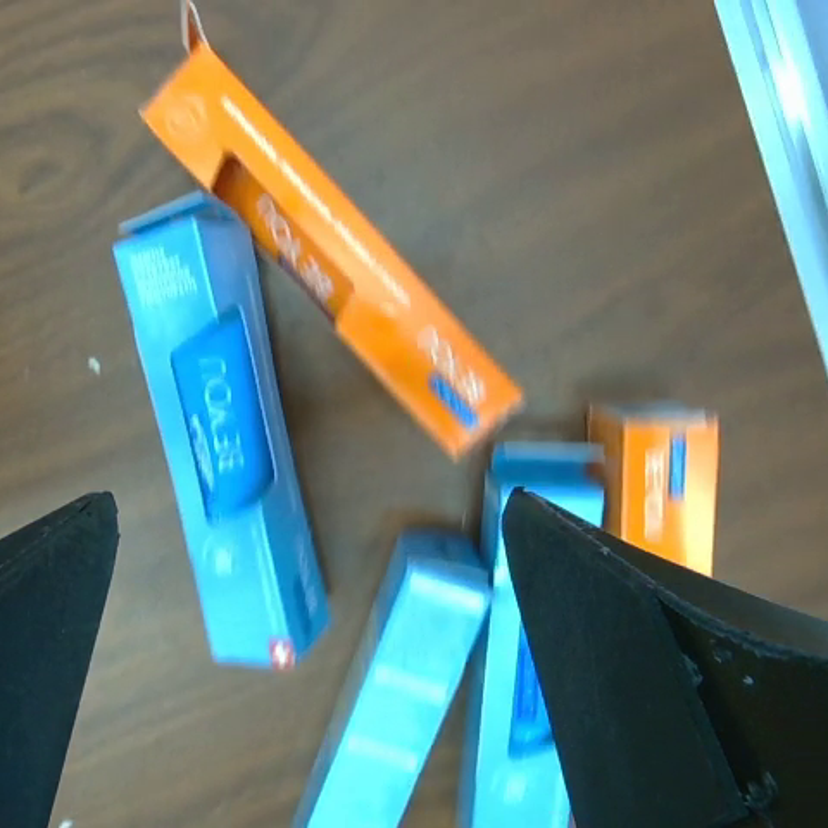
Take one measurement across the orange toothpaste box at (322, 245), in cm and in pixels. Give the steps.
Real size: about 15.6 cm
Opposite edges: (175, 71), (485, 436)
Apparent size = sqrt((485 - 175)^2 + (436 - 71)^2) = 479 px
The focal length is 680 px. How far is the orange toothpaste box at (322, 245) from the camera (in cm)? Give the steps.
Depth = focal length * real size / apparent size = 680 * 15.6 / 479 = 22.1 cm
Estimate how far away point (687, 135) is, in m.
0.25
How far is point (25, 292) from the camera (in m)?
0.27
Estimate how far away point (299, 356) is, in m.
0.27
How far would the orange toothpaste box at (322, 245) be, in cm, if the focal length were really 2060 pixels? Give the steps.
Depth = focal length * real size / apparent size = 2060 * 15.6 / 479 = 67.1 cm
